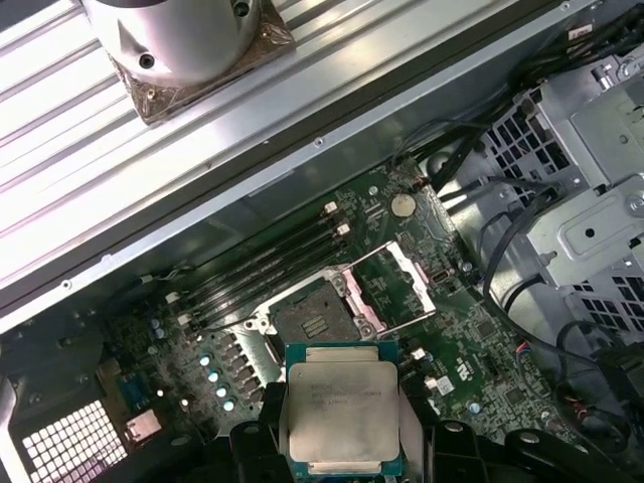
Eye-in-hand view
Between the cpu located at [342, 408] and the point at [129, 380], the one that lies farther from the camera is the point at [129, 380].
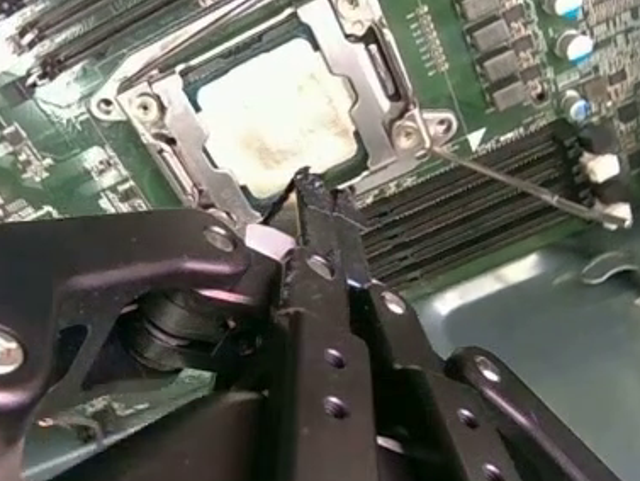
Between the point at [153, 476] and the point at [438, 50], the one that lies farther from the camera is the point at [438, 50].
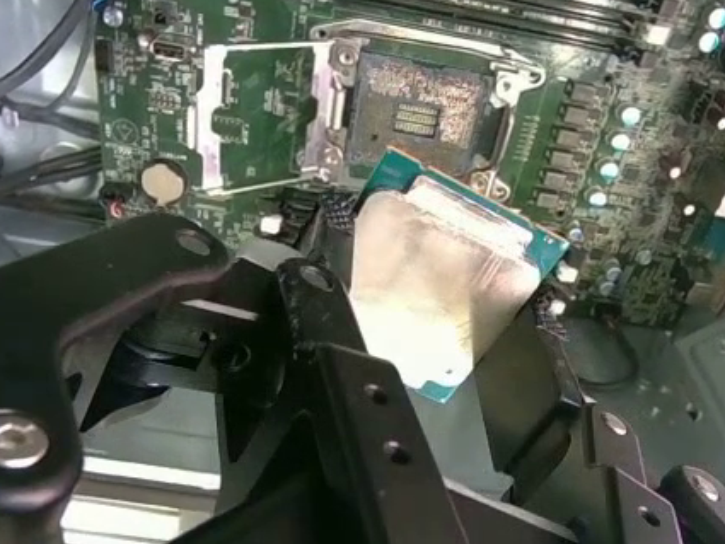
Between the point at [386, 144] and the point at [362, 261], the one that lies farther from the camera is the point at [386, 144].
